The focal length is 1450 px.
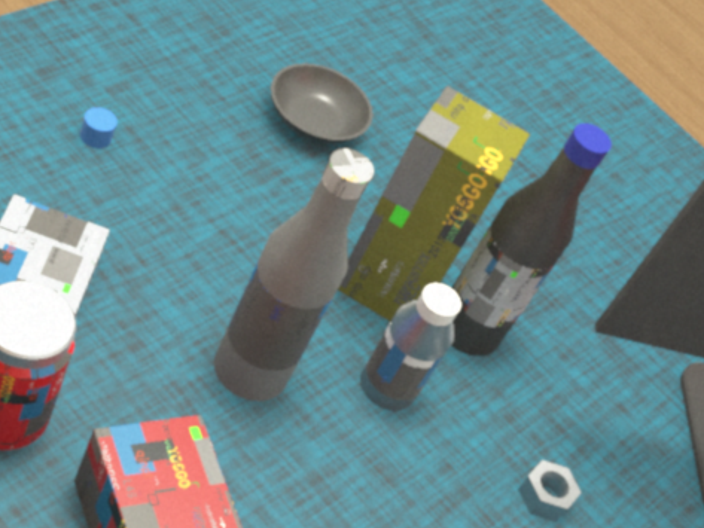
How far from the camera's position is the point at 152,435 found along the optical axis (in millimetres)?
964

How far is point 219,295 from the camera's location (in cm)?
115.5

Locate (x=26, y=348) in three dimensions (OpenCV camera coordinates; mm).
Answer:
(-208, 54, 920)

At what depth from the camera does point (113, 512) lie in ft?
3.047

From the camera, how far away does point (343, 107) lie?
4.411 feet

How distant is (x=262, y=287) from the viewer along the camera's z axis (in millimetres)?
1020

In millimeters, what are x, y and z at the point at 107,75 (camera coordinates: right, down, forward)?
(-215, -167, 1276)

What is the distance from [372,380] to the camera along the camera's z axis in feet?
3.698

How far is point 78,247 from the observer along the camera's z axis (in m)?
1.100

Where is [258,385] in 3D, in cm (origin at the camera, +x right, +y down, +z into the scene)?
(-7.0, 9.1, 108.4)

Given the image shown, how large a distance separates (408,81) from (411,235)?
323mm

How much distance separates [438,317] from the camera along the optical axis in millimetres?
1068

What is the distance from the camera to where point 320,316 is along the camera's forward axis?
1.040 m
